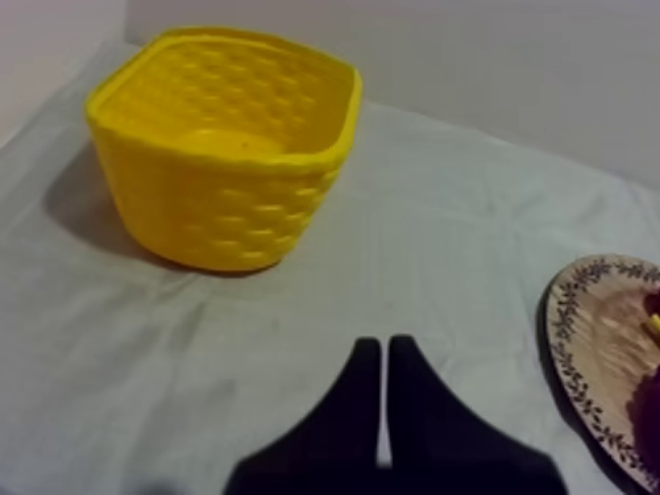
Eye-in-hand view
The distance between the camera and the board seen at (586, 345) comes out to 40.0 centimeters.
The camera is separated from the point at (431, 24) by 60.2 centimeters.
Between the point at (12, 407) and the point at (411, 174), the nearer to the camera turns out to be the point at (12, 407).
Looking through the camera, the point at (577, 283) is about 45.9 centimeters away.
Along the camera's viewing axis, the point at (40, 163) is 42.8 centimeters out.
